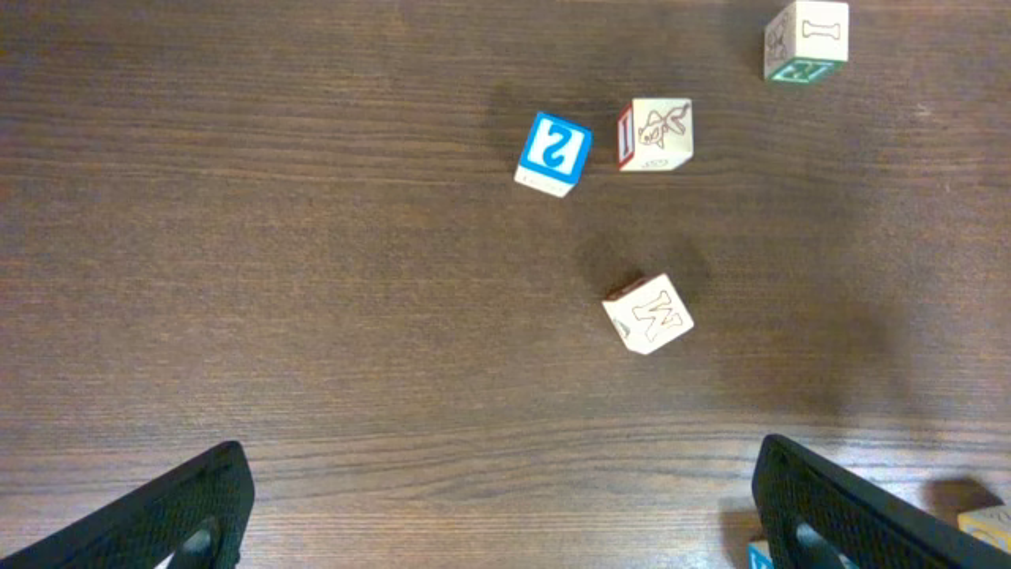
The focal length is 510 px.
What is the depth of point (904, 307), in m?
0.294
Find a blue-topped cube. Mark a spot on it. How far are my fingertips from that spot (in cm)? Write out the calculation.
Where the fingertips would meet: at (501, 467), depth ≈ 9.5 cm
Blue-topped cube: at (559, 141), depth ≈ 25.4 cm
Ahead = object depth − fingertip depth = 25.4 − 9.5 = 15.9 cm
Right of the fingertips ≈ 2.7 cm
Down from the fingertips ≈ -10.5 cm
Total distance = √(ahead² + right² + down²) = √(15.9² + 2.7² + (-10.5)²) = 19.2 cm
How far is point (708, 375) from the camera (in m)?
0.285
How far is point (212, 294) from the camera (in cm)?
27.0
